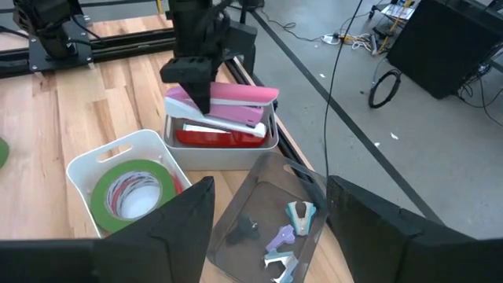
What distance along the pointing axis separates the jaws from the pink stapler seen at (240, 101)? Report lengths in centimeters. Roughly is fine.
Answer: Around 28 cm to go.
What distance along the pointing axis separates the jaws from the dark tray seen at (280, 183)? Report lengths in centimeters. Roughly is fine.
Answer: Around 32 cm to go.
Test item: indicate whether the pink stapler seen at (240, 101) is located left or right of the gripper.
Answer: Going by the photo, left.
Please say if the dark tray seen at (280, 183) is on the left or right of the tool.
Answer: Going by the photo, right.
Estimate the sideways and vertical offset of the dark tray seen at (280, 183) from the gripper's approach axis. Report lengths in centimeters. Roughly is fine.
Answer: The gripper should go 5 cm right and 18 cm down.
